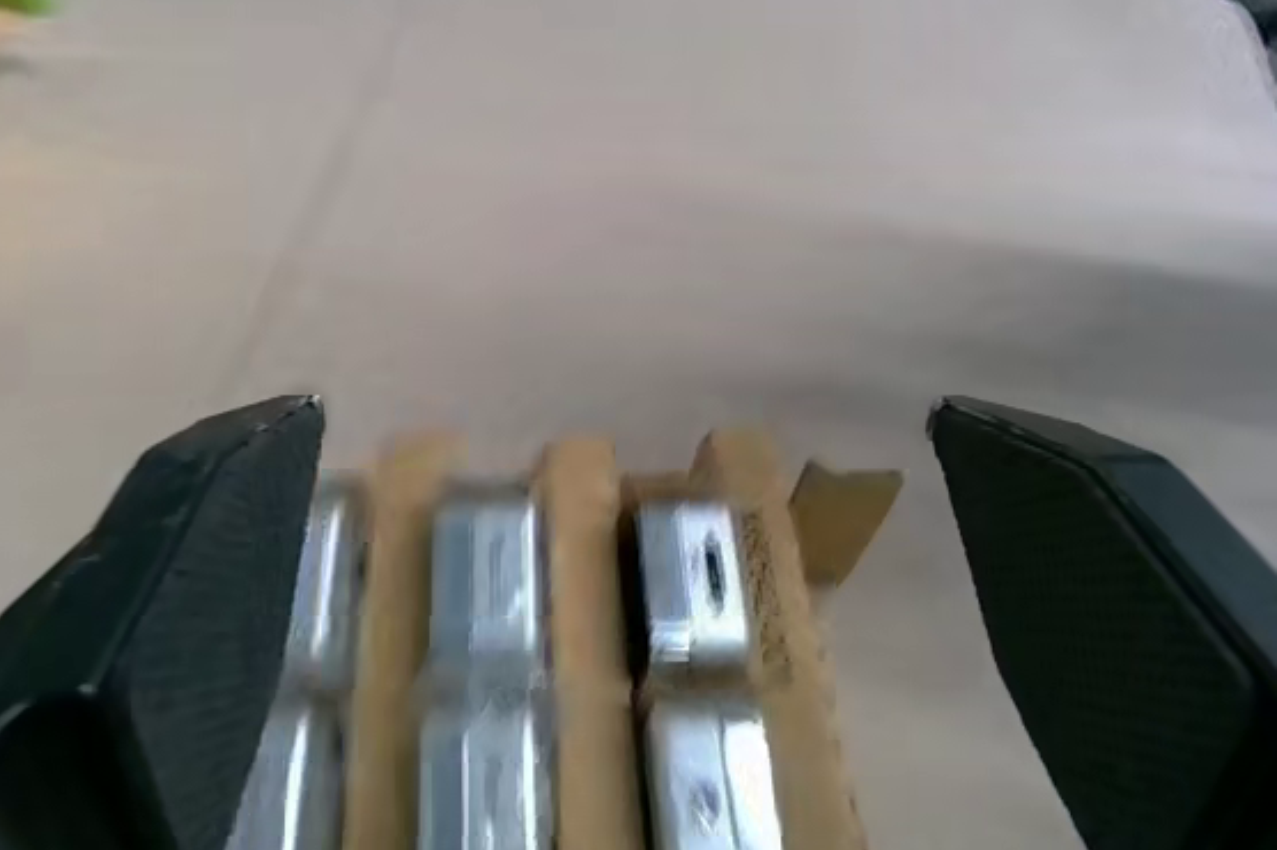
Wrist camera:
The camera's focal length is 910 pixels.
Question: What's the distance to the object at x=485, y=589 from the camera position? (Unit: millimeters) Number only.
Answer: 200

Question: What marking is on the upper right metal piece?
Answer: It has a dark, narrow slot-like mark on its shiny top.

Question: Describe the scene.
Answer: Two black gripper fingers reach in from the left and right over a pale, blurry surface. Between them, shiny silver pieces sit in rows separated by brown cardboard-like strips. A bit of green shows in the top left corner.

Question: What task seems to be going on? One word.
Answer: Picking

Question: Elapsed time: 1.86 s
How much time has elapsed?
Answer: The elapsed time is 1.86 s.

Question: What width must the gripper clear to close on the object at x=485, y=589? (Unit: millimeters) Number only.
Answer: 25

